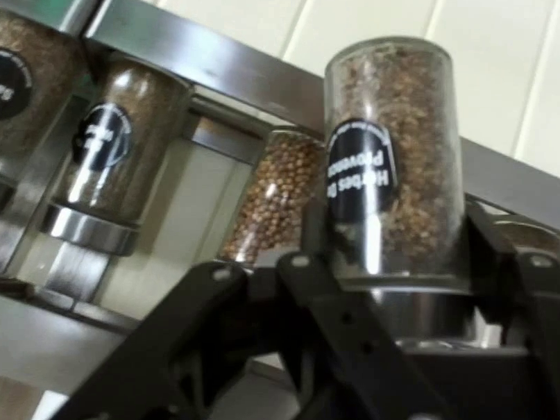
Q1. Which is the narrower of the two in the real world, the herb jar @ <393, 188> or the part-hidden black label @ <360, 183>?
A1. part-hidden black label

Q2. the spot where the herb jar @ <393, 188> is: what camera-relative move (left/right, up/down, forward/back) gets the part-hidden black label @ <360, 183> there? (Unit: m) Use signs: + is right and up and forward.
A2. [0.009, -0.001, -0.002]

